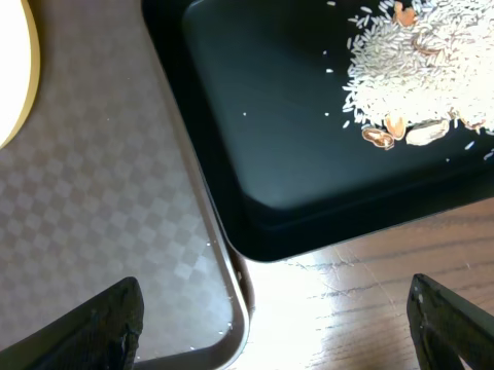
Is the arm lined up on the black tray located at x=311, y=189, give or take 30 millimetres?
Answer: No.
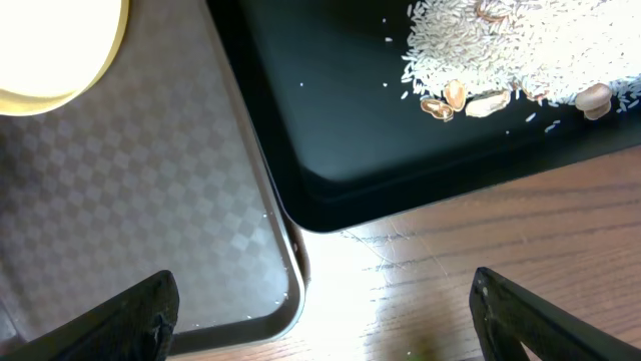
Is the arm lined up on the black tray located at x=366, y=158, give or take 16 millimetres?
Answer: No.
